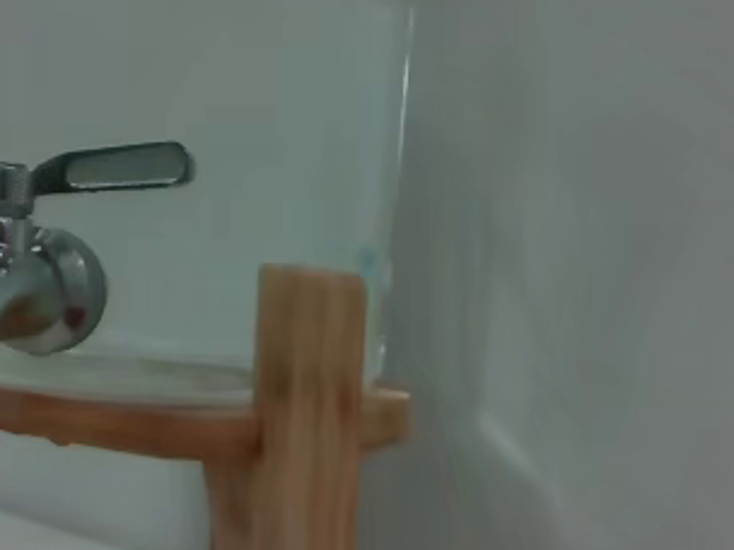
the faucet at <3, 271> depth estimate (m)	0.36
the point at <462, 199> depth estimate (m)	0.54
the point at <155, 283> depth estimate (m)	0.39
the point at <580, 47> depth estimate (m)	0.51
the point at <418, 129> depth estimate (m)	0.55
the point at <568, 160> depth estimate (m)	0.52
